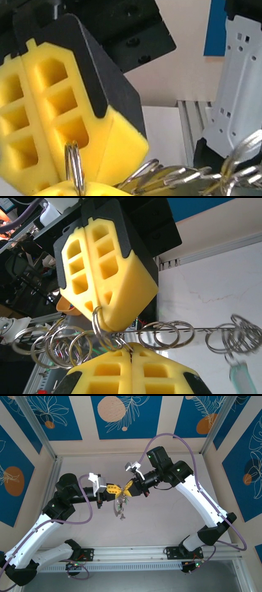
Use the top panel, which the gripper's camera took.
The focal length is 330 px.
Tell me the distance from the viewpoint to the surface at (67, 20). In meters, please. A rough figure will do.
0.11 meters from the camera.
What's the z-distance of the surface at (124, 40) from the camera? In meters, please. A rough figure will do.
0.15 meters, roughly.
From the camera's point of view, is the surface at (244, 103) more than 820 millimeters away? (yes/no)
no
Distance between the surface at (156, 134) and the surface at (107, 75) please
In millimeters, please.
The distance is about 630 millimeters.
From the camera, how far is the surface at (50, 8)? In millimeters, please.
Looks like 118 millimeters.
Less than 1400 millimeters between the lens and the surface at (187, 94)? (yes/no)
yes
